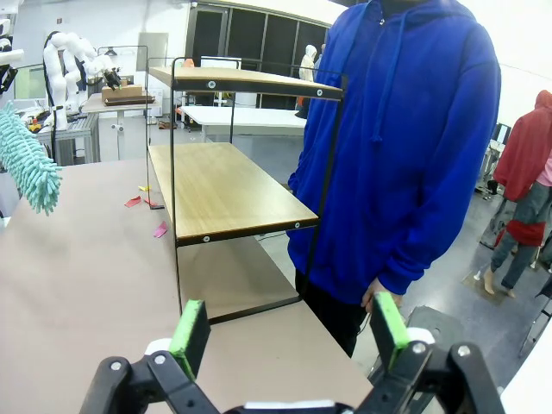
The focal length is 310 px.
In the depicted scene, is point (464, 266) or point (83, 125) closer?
point (83, 125)

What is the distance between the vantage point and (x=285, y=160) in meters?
3.676

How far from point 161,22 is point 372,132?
639.5cm

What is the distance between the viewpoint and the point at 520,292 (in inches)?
74.00

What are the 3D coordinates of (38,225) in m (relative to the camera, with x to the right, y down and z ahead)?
(-0.571, 0.025, 0.587)

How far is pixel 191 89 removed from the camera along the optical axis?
278 millimetres

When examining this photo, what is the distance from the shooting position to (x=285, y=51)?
607.2cm

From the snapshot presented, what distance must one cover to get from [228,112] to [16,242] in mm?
1780

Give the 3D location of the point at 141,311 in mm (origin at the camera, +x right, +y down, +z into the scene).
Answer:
(-214, 152, 441)

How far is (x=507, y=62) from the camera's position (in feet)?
12.305

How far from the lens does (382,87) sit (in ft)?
1.510

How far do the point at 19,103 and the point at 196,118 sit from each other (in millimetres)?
2156

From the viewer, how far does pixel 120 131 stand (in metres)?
2.002

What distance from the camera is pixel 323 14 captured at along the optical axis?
5.632m

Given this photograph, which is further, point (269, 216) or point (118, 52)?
point (118, 52)

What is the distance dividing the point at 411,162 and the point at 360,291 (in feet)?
0.957

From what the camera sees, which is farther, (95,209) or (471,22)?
(95,209)
